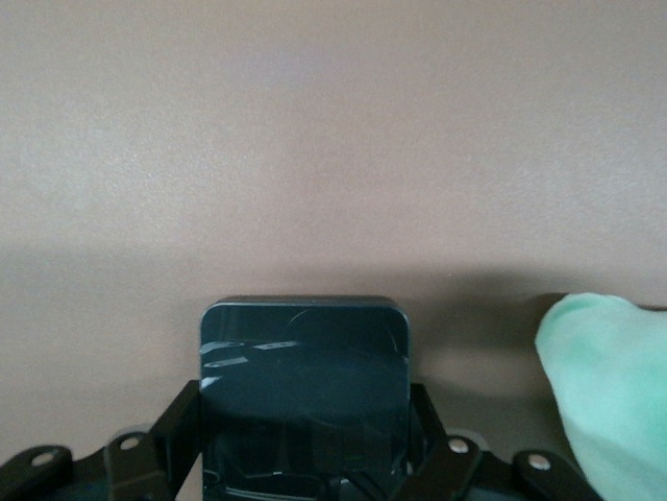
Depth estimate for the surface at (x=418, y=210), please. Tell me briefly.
Depth: 15.9 cm.
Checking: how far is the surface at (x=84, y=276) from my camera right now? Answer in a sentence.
That's 15.8 cm.
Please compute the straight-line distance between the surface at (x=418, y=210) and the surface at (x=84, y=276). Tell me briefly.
Best guess: 13.4 cm.
